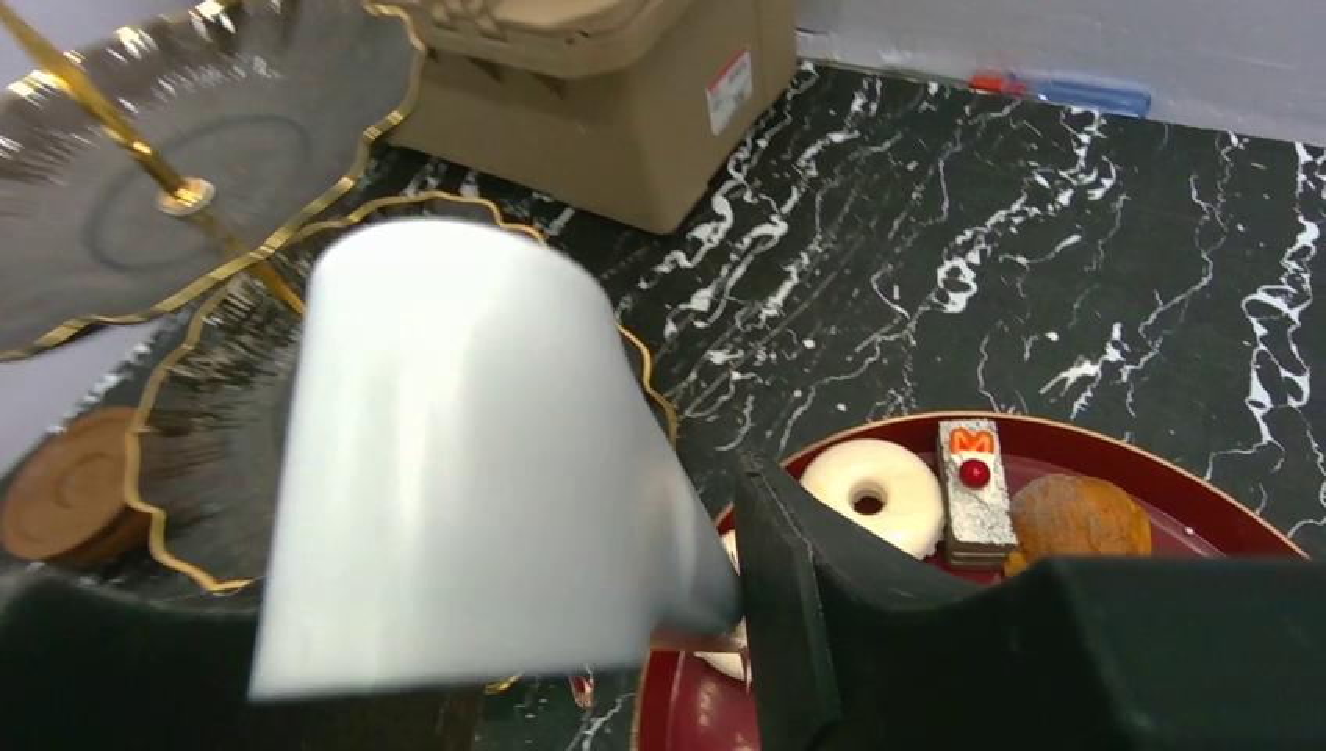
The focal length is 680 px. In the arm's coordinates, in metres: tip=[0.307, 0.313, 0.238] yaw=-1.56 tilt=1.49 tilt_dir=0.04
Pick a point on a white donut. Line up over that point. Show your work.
White donut: at (868, 468)
Spot straight below the gripper: (757, 676)
Offset right in the picture ≈ 0.066 m
Offset up in the picture ≈ 0.085 m
Picture right, in the arm's axes = (cos(yaw), sin(yaw)) = (cos(-1.56), sin(-1.56)) = (0.011, -1.000)
Picture up, in the arm's axes = (-sin(yaw), cos(yaw)) = (1.000, 0.011)
Move = offset right × picture right + offset up × picture up = 0.066 × (0.011, -1.000) + 0.085 × (1.000, 0.011) = (0.086, -0.065) m
Target = tip + move = (0.307, 0.313) + (0.086, -0.065) = (0.393, 0.248) m
Distance to move = √(0.086² + (-0.065)²) = 0.108 m
Lined up before the move (within 0.02 m)? 0.108 ≥ 0.02, so no
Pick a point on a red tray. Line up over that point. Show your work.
Red tray: at (693, 704)
Spot straight below the gripper: (757, 676)
Offset right in the picture ≈ -0.031 m
Offset up in the picture ≈ -0.013 m
Picture right, in the arm's axes = (cos(yaw), sin(yaw)) = (cos(-1.56), sin(-1.56)) = (0.011, -1.000)
Picture up, in the arm's axes = (-sin(yaw), cos(yaw)) = (1.000, 0.011)
Move = offset right × picture right + offset up × picture up = -0.031 × (0.011, -1.000) + (-0.013) × (1.000, 0.011) = (-0.013, 0.031) m
Target = tip + move = (0.307, 0.313) + (-0.013, 0.031) = (0.294, 0.344) m
Distance to move = √((-0.013)² + 0.031²) = 0.034 m
Lined up before the move (within 0.02 m)? 0.034 ≥ 0.02, so no
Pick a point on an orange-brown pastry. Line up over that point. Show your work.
Orange-brown pastry: at (1079, 517)
Spot straight below the gripper: (757, 676)
Offset right in the picture ≈ 0.154 m
Offset up in the picture ≈ 0.052 m
Picture right, in the arm's axes = (cos(yaw), sin(yaw)) = (cos(-1.56), sin(-1.56)) = (0.011, -1.000)
Picture up, in the arm's axes = (-sin(yaw), cos(yaw)) = (1.000, 0.011)
Move = offset right × picture right + offset up × picture up = 0.154 × (0.011, -1.000) + 0.052 × (1.000, 0.011) = (0.054, -0.153) m
Target = tip + move = (0.307, 0.313) + (0.054, -0.153) = (0.361, 0.160) m
Distance to move = √(0.054² + (-0.153)²) = 0.162 m
Lined up before the move (within 0.02 m)? 0.162 ≥ 0.02, so no
